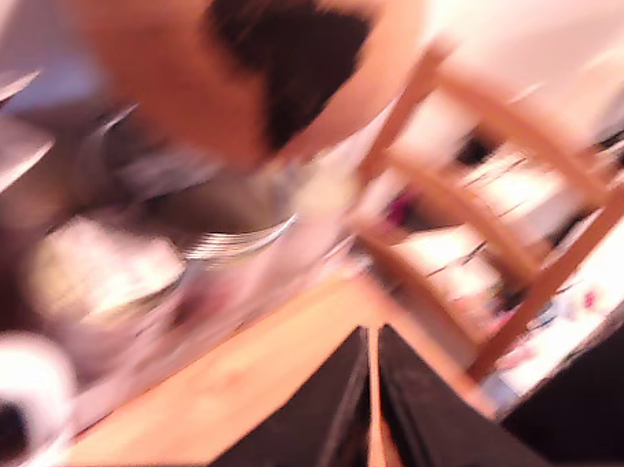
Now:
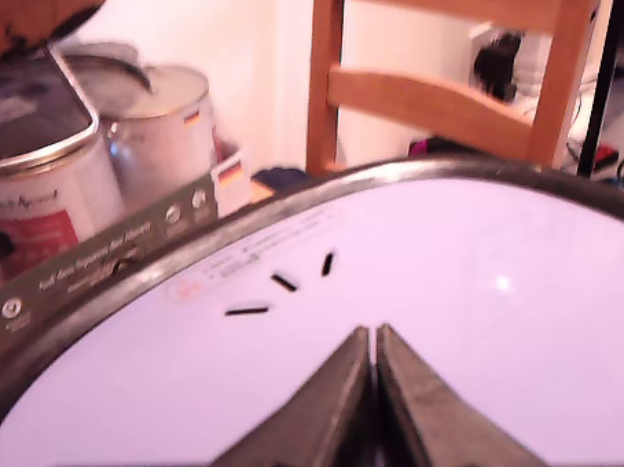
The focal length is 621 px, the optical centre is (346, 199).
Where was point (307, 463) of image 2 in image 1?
on the gripper
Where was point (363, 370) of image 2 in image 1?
on the gripper
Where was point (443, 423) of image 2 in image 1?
on the gripper
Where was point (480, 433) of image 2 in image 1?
on the gripper
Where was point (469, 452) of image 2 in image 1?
on the gripper
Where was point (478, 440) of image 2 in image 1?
on the gripper
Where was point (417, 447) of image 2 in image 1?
on the gripper
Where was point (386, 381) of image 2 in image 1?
on the gripper
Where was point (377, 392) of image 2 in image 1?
on the gripper
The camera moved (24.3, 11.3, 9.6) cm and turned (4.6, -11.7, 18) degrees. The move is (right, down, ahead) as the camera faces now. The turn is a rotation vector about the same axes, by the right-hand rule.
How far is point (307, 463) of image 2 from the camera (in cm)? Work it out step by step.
In image 1: it moves with the camera, so can't triangulate
Estimated depth ~ 7.9 cm
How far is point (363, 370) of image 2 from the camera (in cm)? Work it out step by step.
In image 1: it moves with the camera, so can't triangulate
Estimated depth ~ 11.1 cm
